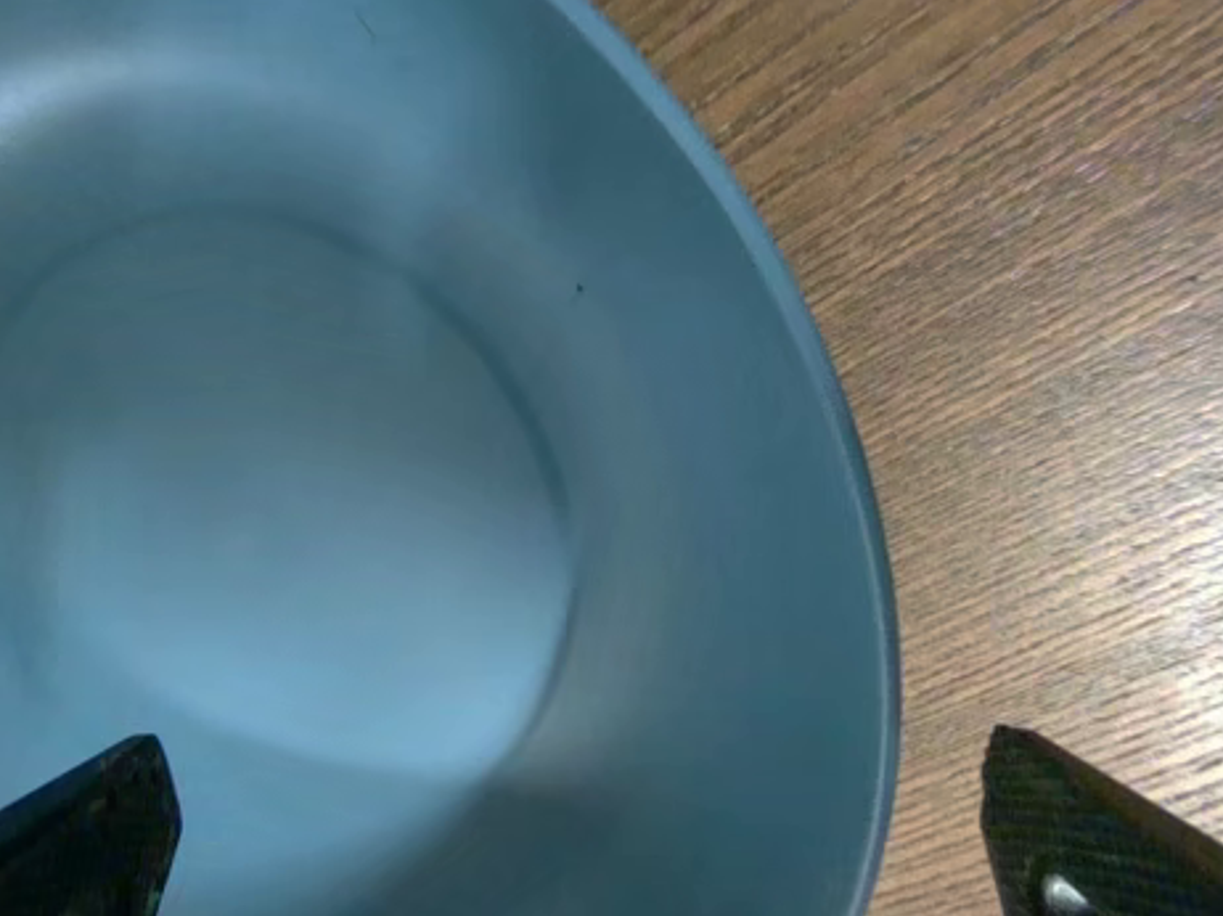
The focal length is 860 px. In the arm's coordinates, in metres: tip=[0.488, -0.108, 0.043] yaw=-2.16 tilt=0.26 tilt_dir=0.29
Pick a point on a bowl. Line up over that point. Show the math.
Bowl: pixel (287, 435)
Spot straight below the gripper: (613, 620)
Offset right in the picture ≈ -0.057 m
Offset up in the picture ≈ 0.026 m
Picture right, in the arm's axes = (cos(yaw), sin(yaw)) = (cos(-2.16), sin(-2.16)) = (-0.556, -0.831)
Picture up, in the arm's axes = (-sin(yaw), cos(yaw)) = (0.831, -0.556)
Move = offset right × picture right + offset up × picture up = -0.057 × (-0.556, -0.831) + 0.026 × (0.831, -0.556) = (0.053, 0.033) m
Target = tip + move = (0.488, -0.108) + (0.053, 0.033) = (0.541, -0.075) m
Length of the move = √(0.053² + 0.033²) = 0.062 m
Lined up already (within 0.02 m)? 0.062 ≥ 0.02, so no
